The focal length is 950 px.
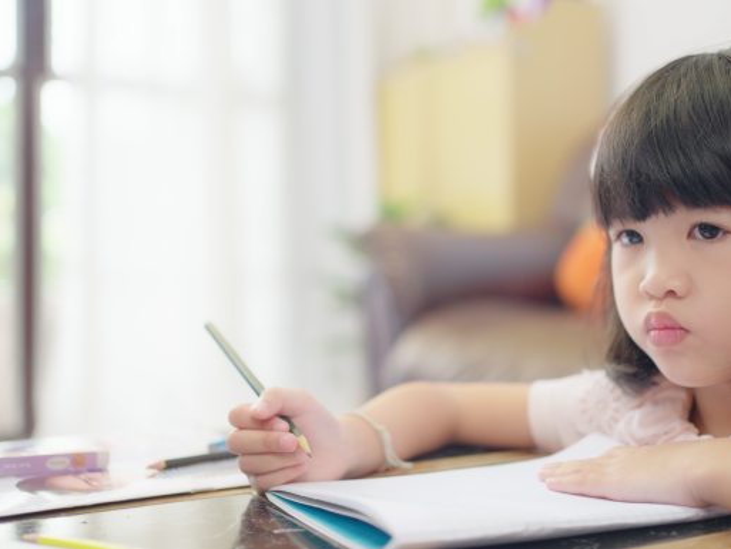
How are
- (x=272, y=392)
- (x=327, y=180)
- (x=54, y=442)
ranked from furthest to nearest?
(x=327, y=180), (x=54, y=442), (x=272, y=392)

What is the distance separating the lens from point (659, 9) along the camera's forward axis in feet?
8.72

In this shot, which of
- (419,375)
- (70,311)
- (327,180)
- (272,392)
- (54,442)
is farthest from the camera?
(327,180)

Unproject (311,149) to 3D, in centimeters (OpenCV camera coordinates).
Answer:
(-19, -43, 326)

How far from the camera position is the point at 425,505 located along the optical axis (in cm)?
55

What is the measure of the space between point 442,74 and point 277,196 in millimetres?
667

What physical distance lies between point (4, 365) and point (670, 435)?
336 cm

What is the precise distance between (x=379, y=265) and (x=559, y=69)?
105 cm

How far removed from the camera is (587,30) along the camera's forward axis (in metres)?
2.88

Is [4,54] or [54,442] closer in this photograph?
[54,442]

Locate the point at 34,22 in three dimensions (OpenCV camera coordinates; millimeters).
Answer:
(-957, -730, 2772)

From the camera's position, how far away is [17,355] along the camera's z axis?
2.84 metres

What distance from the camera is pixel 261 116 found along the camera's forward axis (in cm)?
311

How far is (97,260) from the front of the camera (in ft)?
9.17

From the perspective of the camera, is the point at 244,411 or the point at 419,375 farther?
the point at 419,375

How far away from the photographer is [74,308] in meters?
2.76

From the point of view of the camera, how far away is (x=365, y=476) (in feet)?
2.50

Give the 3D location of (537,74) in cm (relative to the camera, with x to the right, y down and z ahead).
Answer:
(52, -60, 283)

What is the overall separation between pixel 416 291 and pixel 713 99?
4.94 feet

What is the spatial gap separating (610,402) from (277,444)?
1.08ft

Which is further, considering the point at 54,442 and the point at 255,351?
the point at 255,351

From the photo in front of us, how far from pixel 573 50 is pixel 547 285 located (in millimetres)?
878

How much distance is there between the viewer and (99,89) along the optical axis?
2.79m
